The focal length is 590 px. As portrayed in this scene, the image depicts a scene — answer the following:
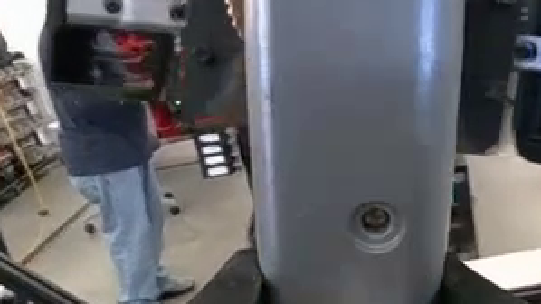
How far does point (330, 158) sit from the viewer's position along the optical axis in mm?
82

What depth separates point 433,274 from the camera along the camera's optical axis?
0.086 metres

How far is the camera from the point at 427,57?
0.256 feet

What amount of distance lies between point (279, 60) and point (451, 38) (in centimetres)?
2.3

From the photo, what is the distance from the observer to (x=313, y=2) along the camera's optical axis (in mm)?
77

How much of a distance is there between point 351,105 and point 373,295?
2.9cm

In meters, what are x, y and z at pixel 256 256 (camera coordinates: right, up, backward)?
(-0.002, -0.018, -0.099)

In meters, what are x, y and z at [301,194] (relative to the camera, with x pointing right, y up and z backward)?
(0.004, -0.006, -0.084)

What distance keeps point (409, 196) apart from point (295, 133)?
0.018 m

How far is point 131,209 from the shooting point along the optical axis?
2.257m

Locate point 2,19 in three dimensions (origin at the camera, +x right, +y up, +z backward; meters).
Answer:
(-2.102, 1.044, -4.776)

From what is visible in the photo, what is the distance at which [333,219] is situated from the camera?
0.085 meters

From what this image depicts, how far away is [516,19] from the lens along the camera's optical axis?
161 millimetres

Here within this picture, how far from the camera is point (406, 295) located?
8.6cm

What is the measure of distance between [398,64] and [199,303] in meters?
0.042

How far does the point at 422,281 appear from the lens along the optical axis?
0.086m

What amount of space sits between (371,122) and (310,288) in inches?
1.05
